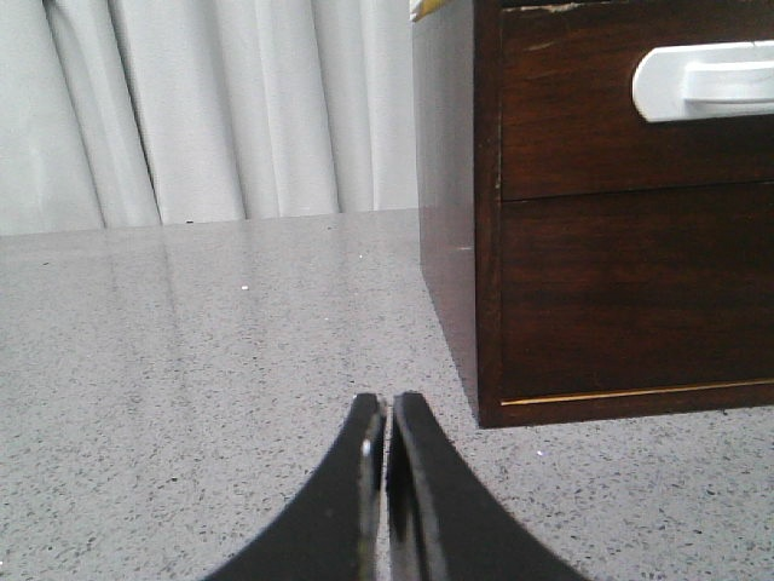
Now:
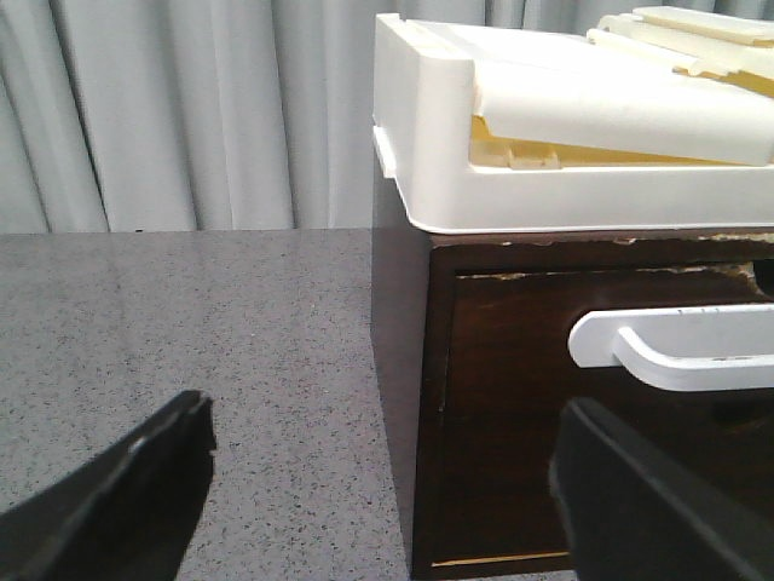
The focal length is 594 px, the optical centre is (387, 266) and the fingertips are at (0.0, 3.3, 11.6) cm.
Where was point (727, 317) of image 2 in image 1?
out of view
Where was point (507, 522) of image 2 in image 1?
[582, 344]
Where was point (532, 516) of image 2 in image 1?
[610, 336]
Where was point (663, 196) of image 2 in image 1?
out of view
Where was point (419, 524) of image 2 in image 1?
[482, 345]
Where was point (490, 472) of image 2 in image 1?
[557, 273]
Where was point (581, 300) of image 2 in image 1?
[641, 37]
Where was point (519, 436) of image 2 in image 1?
[586, 223]
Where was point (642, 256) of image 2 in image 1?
out of view
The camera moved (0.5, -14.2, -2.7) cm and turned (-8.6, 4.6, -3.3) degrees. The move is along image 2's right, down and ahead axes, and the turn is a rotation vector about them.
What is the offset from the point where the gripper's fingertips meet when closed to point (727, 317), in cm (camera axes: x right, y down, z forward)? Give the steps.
In image 1: out of view, so can't triangulate
Depth ≈ 27.3 cm
Right of the camera ≈ 15.4 cm
Down from the camera ≈ 2.3 cm
From the fingertips = (right, down, depth) - fingertips = (15.4, 2.3, 27.3) - (0.0, 3.3, 11.6) = (15.4, -1.0, 15.7) cm
Between the fingers? no
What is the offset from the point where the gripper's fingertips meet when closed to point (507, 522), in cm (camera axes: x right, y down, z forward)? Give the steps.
In image 1: (582, 344)
Lens distortion: small
Without the rotation = (582, 344) rotated by (8.6, -4.6, 3.3) degrees = (527, 263)
Parallax in y = 263 - 522 = -259 px
Pixels from centre = 263 - 266 = -3 px
Depth = (focal length × move down - pixels from centre × move ahead) / parallax = (594 × (-14.2) - (-3) × (-2.7)) / (-259) = (-8434.8 - 8.1) / (-259) = -8442.9 / (-259) = 32.6 cm
Right of the camera ≈ 6.5 cm
Down from the camera ≈ 13.9 cm
From the fingertips = (right, down, depth) - fingertips = (6.5, 13.9, 32.6) - (0.0, 3.3, 11.6) = (6.5, 10.6, 21.0) cm
Between the fingers? no
